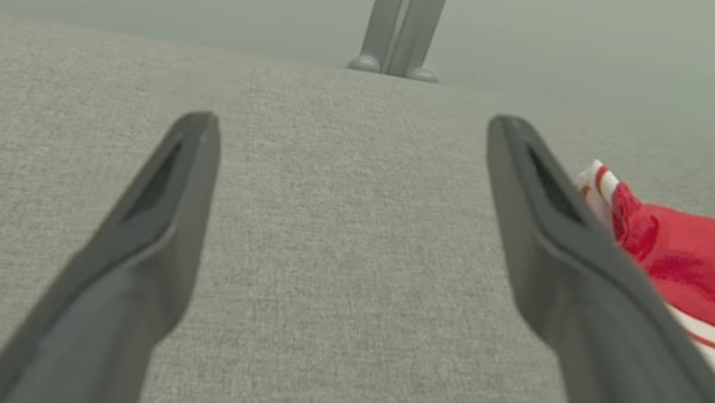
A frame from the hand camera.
Could you tell me how far apart point [554, 91] and point [526, 6] really are? In cm, please.

about 12.6 cm

Could you tell me how far apart point [111, 23] and point [247, 262] really are? In cm, please.

about 54.2 cm

Could you tell me how far apart point [549, 262] and point [538, 278] really are? In cm, please.

about 0.4 cm

